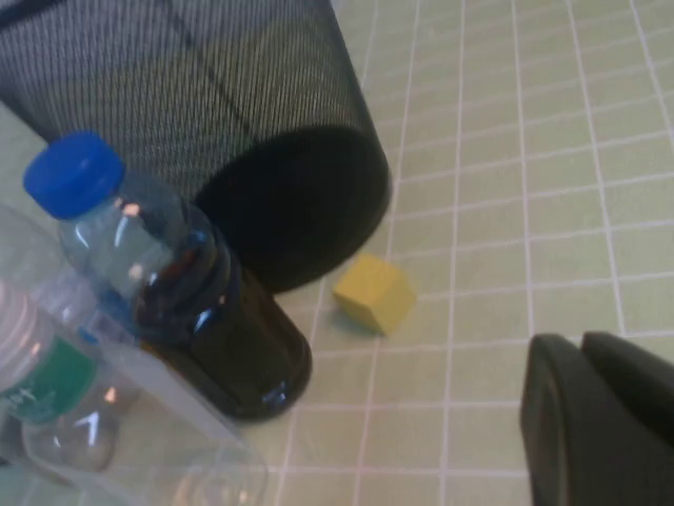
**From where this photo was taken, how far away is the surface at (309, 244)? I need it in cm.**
47 cm

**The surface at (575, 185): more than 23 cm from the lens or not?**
yep

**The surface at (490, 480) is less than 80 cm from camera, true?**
yep

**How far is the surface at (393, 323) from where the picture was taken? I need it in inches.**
17 in

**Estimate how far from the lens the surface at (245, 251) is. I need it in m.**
0.45 m

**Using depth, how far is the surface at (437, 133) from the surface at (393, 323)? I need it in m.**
0.20 m

